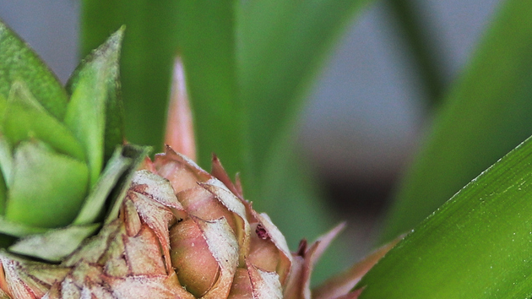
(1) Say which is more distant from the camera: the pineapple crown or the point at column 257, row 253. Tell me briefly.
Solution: The point at column 257, row 253 is the more distant one.
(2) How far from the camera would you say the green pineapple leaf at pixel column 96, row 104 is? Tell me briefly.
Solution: The camera is 9.8 in from the green pineapple leaf at pixel column 96, row 104.
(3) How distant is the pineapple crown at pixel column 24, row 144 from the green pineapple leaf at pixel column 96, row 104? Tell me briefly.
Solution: roughly 0.8 in
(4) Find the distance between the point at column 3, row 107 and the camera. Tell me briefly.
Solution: Looks like 9.7 in.
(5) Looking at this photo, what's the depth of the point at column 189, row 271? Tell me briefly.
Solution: The point at column 189, row 271 sits about 10.2 in away.
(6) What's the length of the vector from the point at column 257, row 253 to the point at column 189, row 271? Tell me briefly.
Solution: 0.8 in
